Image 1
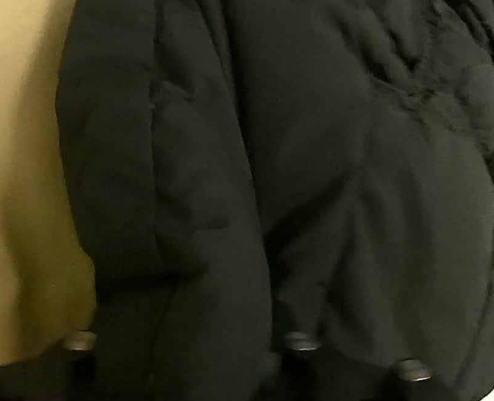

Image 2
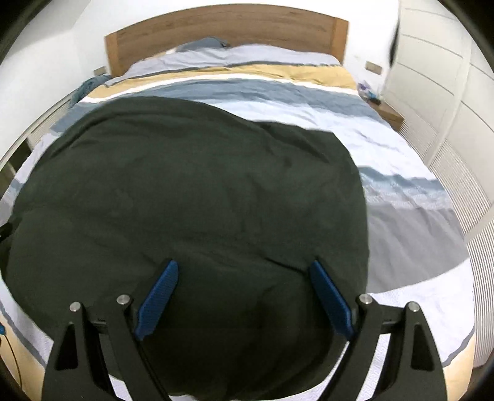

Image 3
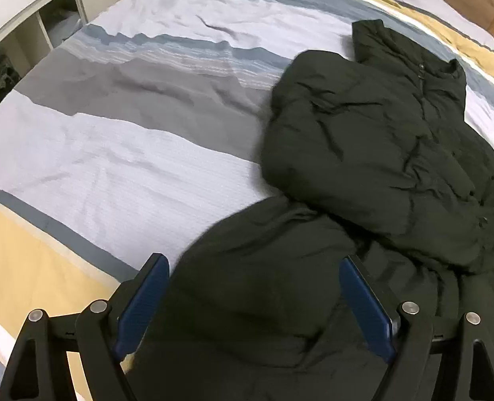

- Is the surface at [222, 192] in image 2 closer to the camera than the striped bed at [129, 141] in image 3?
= Yes.
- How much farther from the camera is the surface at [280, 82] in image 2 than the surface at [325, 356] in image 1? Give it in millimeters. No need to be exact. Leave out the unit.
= 630
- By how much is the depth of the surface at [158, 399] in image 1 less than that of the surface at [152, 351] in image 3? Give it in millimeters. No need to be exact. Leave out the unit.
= 106
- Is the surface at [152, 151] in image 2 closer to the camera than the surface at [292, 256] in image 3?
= Yes.
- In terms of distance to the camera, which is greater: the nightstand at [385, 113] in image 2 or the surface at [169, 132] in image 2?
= nightstand at [385, 113] in image 2
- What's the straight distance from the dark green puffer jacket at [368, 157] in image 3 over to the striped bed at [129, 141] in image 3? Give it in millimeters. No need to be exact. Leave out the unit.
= 297
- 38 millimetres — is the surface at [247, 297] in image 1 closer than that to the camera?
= No.
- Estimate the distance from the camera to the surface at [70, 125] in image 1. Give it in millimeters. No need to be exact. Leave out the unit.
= 102
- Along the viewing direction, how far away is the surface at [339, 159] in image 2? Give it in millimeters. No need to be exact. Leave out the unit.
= 171
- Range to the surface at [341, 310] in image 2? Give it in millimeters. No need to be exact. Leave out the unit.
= 67
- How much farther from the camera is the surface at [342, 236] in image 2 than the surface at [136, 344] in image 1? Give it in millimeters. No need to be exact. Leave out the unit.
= 40
